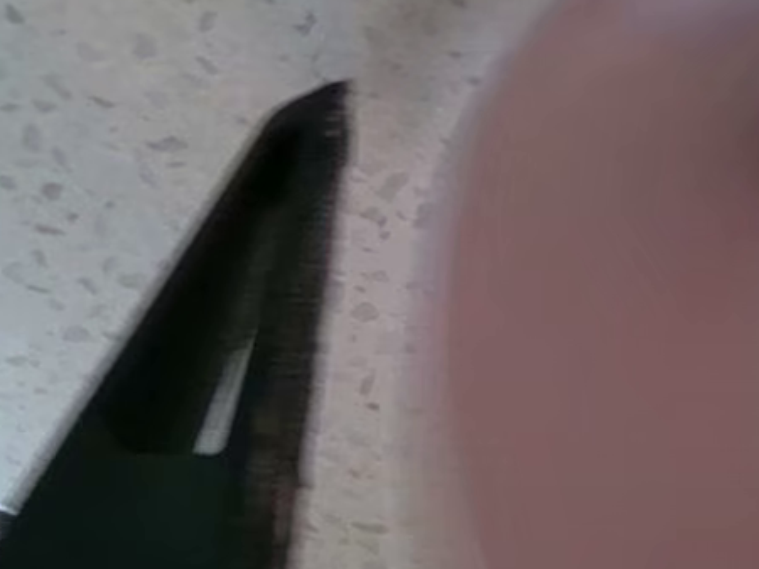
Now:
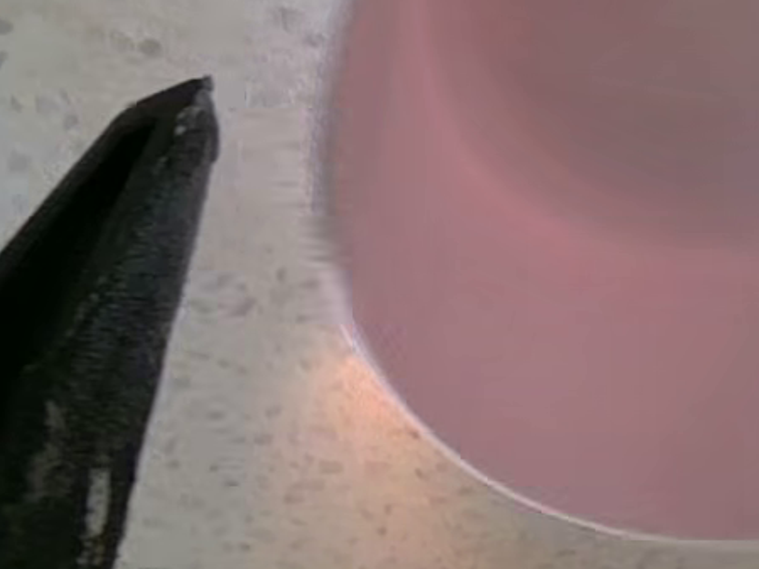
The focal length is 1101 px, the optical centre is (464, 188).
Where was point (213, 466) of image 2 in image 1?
[422, 412]
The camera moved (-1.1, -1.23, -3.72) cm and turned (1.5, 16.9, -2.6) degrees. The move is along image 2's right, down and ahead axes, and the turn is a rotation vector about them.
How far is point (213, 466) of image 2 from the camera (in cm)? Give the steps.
Match in image 1: (422, 412)
Lens distortion: small
With the camera's turn undone = (422, 412) rotated by (-1.5, -16.9, 2.6) degrees = (70, 447)
Disparity in x = 70 - 213 = -143 px
Pixels from centre = 70 - 464 = -394 px
Depth = (focal length * move right - pixels from centre * move ahead) / disparity = (1101 * (-1.1) - (-394) * (-3.72)) / (-143) = (-1211.1 - 1465.68) / (-143) = -2676.78 / (-143) = 18.7 cm
